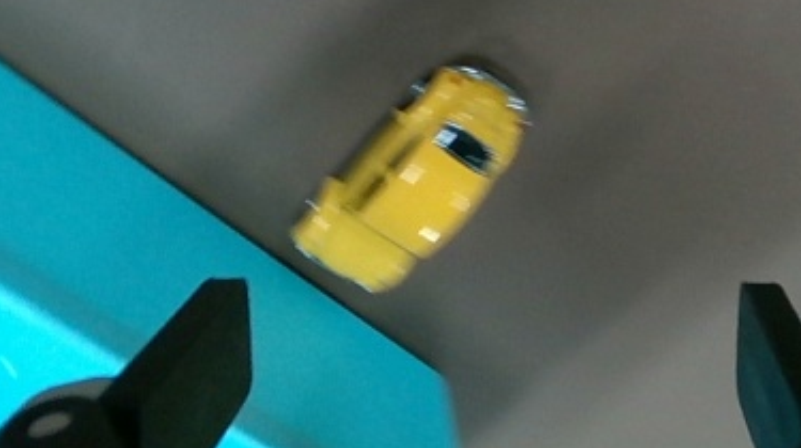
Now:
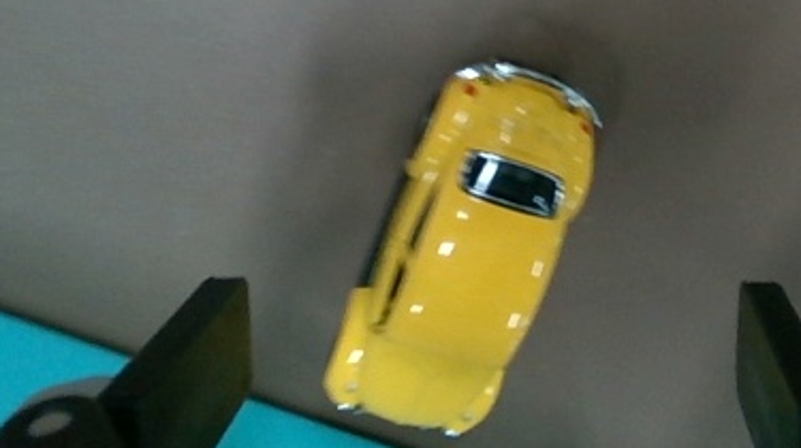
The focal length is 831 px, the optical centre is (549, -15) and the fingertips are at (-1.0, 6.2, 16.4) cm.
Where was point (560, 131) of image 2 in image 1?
[503, 121]
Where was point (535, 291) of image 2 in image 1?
[460, 219]
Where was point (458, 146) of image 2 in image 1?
[438, 114]
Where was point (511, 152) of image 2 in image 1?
[469, 127]
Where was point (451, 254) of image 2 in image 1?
[416, 181]
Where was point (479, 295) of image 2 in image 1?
[424, 210]
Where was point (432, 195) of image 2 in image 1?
[414, 141]
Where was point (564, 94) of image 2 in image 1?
[511, 99]
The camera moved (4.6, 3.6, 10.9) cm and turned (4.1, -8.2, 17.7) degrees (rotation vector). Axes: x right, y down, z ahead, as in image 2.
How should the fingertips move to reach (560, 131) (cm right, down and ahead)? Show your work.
Same point in image 1: (503, 121)
Lens distortion: small
With the camera's turn undone = (503, 121) rotated by (-4.1, 8.2, -17.7) degrees = (674, 172)
Shift in x = 674 - 560 = 114 px
Pixels from centre = 674 - 549 = 125 px
Depth = (focal length * move right - pixels from centre * move ahead) / shift = (831 * 4.6 - 125 * 10.9) / 114 = (3822.6 - 1362.5) / 114 = 2460.1 / 114 = 21.6 cm
Right of the camera = (x - centre x) * depth / focal length = (560 - 549) * 21.6 / 831 = 0.3 cm
Down from the camera = (y - centre y) * depth / focal length = (131 - (-15)) * 21.6 / 831 = 3.8 cm
From the fingertips = (right, down, depth) - fingertips = (0.3, 3.8, 21.6) - (-1.0, 6.2, 16.4) = (1.3, -2.4, 5.2) cm
Is that point where the fingertips would close? no
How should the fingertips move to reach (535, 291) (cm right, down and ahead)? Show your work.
Same point in image 1: (460, 219)
Lens distortion: small
With the camera's turn undone = (460, 219) rotated by (-4.1, 8.2, -17.7) degrees = (663, 282)
Shift in x = 663 - 535 = 128 px
Pixels from centre = 663 - 549 = 114 px
Depth = (focal length * move right - pixels from centre * move ahead) / shift = (831 * 4.6 - 114 * 10.9) / 128 = (3822.6 - 1242.6) / 128 = 2580 / 128 = 20.2 cm
Right of the camera = (x - centre x) * depth / focal length = (535 - 549) * 20.2 / 831 = -0.3 cm
Down from the camera = (y - centre y) * depth / focal length = (291 - (-15)) * 20.2 / 831 = 7.4 cm
From the fingertips = (right, down, depth) - fingertips = (-0.3, 7.4, 20.2) - (-1.0, 6.2, 16.4) = (0.7, 1.2, 3.8) cm
Is that point where the fingertips would close? no
